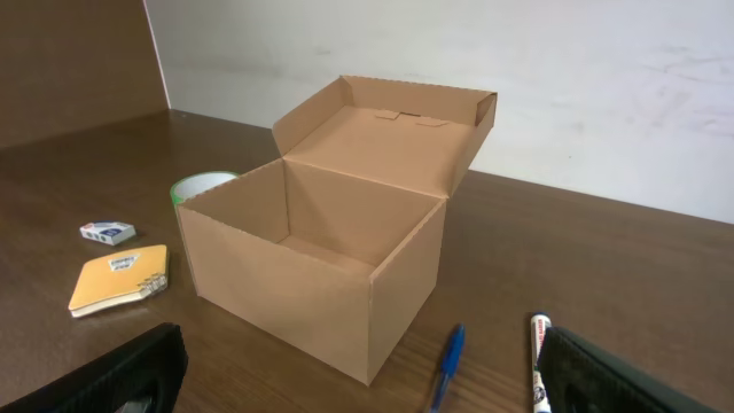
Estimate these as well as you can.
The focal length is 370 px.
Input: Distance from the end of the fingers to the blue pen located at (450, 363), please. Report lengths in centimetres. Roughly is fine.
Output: 22
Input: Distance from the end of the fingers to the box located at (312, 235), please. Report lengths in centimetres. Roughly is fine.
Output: 35
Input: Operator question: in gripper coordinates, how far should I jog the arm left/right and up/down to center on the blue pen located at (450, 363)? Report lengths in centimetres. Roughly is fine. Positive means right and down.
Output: 7, 16
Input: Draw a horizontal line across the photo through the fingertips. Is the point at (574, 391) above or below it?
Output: below
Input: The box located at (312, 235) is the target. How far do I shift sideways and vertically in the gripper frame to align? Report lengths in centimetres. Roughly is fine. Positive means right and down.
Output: -6, 14
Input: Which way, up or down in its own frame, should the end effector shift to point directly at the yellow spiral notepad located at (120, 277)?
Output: down
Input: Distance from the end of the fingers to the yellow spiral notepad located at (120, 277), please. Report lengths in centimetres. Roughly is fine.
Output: 36
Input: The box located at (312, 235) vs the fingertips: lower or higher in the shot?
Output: higher
